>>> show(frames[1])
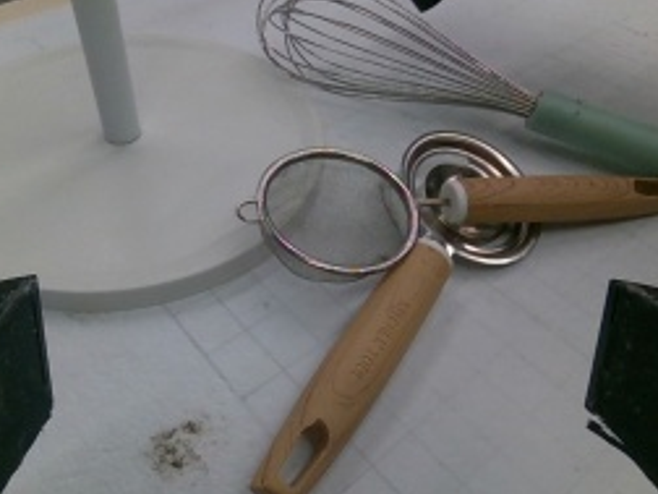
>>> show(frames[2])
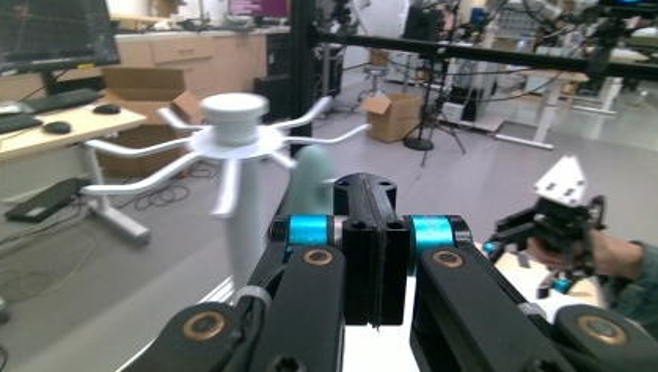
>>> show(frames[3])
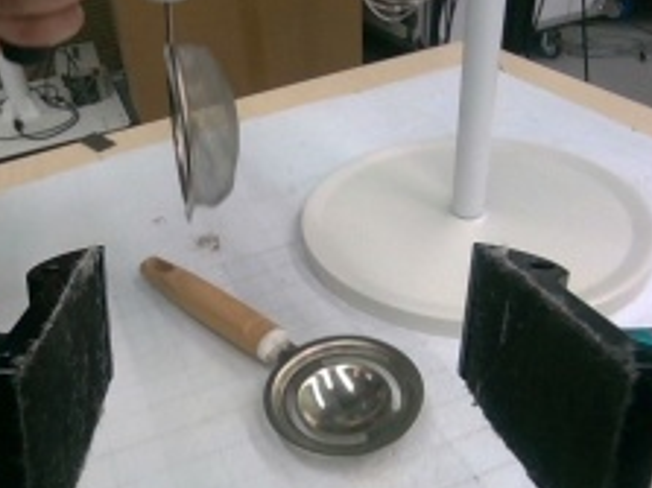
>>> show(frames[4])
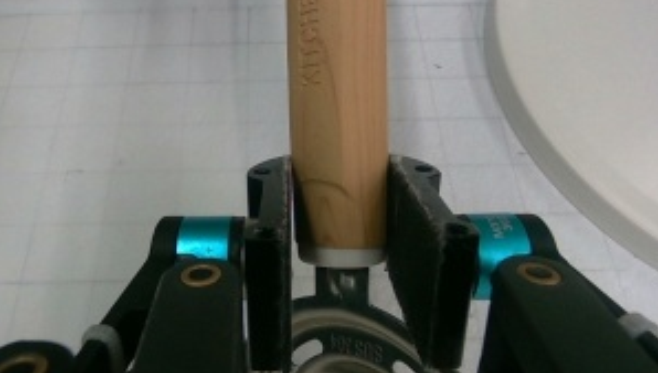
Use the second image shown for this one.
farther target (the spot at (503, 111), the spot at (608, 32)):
the spot at (503, 111)
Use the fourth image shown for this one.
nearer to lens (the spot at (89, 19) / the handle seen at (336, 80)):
the handle seen at (336, 80)
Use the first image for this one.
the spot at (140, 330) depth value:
21.8 centimetres
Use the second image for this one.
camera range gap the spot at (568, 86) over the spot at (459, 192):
210.6 centimetres
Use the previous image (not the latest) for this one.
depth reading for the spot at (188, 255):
41.5 centimetres
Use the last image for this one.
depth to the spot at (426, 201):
8.1 centimetres
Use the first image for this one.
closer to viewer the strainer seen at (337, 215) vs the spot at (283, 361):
the spot at (283, 361)
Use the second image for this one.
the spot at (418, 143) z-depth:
302.0 centimetres
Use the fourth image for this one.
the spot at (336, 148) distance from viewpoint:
8.9 centimetres
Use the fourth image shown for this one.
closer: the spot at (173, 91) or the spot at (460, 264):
the spot at (460, 264)
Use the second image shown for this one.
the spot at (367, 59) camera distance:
455.8 centimetres
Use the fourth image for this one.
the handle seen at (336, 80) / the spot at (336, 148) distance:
1.3 centimetres
